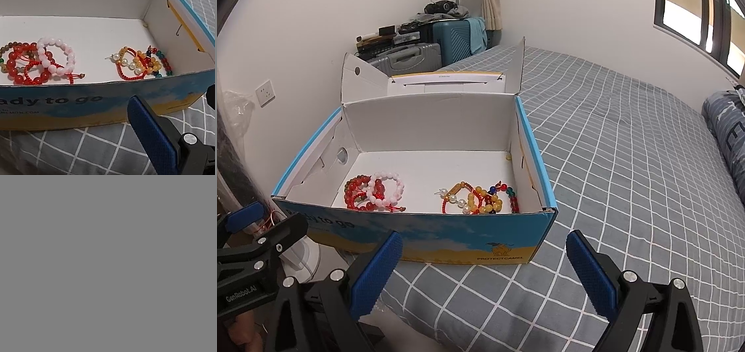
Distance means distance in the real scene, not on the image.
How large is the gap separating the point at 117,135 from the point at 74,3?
0.250 m

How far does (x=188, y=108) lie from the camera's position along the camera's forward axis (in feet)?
1.108

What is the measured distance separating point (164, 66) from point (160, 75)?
32mm

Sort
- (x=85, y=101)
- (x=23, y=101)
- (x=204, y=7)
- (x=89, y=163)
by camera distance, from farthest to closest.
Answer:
(x=204, y=7), (x=89, y=163), (x=85, y=101), (x=23, y=101)

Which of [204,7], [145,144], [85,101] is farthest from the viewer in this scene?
[204,7]

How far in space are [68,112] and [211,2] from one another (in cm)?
76.9

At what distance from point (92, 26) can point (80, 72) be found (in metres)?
0.117

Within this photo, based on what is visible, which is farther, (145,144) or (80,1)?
(80,1)

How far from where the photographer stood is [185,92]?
256mm

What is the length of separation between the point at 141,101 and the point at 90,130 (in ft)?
0.554

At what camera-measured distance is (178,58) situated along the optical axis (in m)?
0.347

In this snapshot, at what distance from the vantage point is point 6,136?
253 mm

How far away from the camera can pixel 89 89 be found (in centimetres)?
17.0

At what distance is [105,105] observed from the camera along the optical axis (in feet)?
0.694

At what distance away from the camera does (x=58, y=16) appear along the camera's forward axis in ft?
1.194

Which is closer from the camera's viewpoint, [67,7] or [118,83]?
[118,83]

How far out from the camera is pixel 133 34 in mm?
396

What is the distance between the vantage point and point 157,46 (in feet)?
1.308

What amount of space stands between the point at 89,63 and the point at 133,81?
0.157 m

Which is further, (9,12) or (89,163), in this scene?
(9,12)

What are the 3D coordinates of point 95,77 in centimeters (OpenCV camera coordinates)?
(-2.0, -1.6, 31.1)

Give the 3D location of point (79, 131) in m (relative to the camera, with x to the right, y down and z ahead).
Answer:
(-0.035, 0.059, 0.263)

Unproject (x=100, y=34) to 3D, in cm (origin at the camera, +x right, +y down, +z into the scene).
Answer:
(-1.1, -10.1, 37.1)
